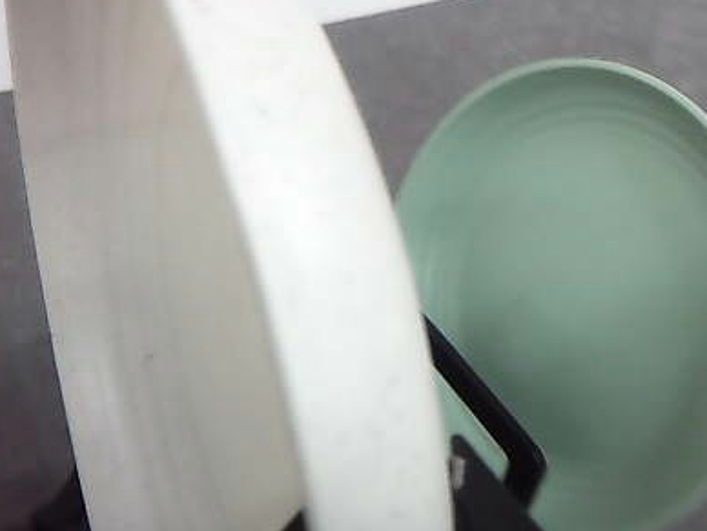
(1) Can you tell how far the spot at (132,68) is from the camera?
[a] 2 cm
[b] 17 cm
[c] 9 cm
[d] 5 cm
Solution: b
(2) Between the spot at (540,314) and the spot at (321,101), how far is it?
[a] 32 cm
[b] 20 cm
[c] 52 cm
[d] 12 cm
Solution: a
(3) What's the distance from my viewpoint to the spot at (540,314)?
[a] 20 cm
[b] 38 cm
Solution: b
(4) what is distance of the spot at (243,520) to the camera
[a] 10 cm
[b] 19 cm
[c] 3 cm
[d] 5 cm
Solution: b
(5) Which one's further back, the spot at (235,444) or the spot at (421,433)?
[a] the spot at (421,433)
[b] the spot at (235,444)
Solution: b
